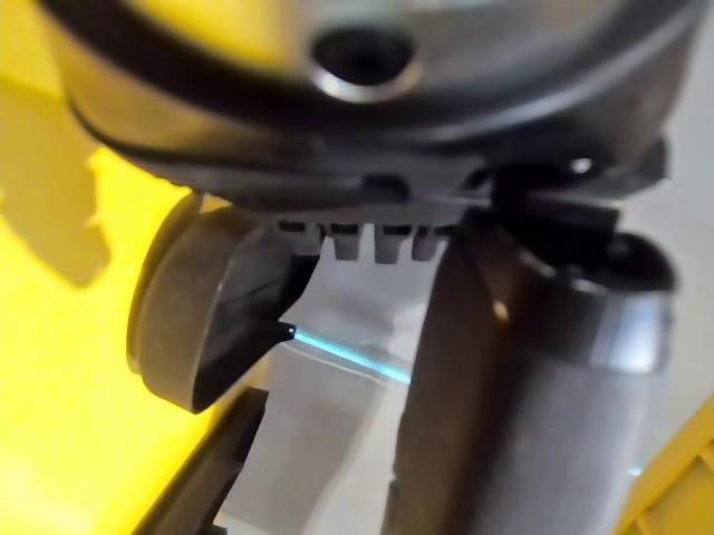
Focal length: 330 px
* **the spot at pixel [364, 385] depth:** 30.5 inches
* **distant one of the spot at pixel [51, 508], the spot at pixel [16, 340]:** the spot at pixel [51, 508]
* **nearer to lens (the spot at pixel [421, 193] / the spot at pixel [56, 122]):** the spot at pixel [421, 193]
